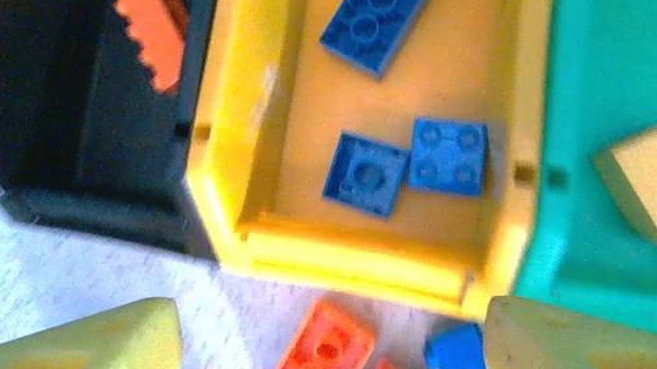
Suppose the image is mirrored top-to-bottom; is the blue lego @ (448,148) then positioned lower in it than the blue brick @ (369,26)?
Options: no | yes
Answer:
no
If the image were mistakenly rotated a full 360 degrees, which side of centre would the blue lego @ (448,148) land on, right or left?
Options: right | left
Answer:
right
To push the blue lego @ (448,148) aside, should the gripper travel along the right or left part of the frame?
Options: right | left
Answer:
right
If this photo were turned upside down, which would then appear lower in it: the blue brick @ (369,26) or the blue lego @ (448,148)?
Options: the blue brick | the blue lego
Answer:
the blue brick
